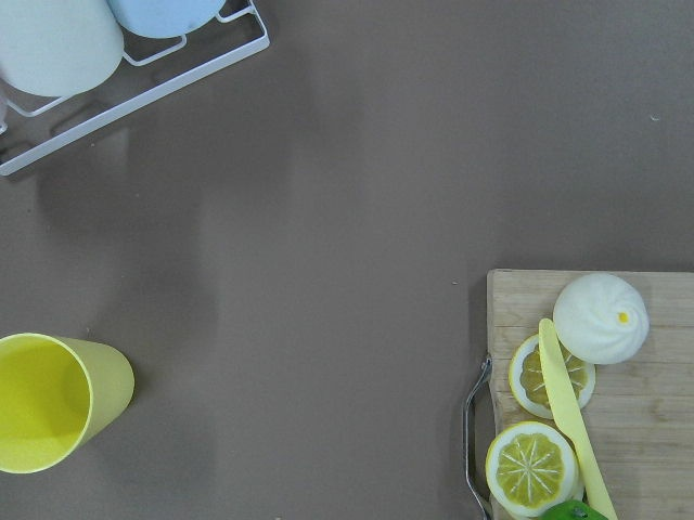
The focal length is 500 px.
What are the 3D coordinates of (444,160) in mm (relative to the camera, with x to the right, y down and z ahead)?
(72, -77, 378)

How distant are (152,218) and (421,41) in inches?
9.61

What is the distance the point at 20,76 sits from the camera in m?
0.278

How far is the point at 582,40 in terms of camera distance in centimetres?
39.0

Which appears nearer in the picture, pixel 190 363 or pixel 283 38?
pixel 190 363

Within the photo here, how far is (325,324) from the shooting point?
36.4 centimetres

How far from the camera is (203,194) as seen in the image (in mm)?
374

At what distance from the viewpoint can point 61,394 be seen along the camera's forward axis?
34.7 centimetres

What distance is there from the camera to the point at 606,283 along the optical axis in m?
0.322

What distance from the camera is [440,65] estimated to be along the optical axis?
1.269 ft

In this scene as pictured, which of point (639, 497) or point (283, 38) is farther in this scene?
point (283, 38)

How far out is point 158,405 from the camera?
0.357 metres

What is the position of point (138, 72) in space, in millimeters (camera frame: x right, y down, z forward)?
(-159, -145, 383)

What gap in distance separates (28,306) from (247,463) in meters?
0.194

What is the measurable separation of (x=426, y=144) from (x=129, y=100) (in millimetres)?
226

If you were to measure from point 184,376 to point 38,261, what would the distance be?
0.137 metres

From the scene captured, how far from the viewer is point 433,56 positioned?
1.271 ft

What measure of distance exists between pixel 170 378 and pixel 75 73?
0.675ft

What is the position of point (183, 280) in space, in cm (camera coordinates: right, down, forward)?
(-11.9, 1.2, 36.7)

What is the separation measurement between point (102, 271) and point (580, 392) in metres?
0.346
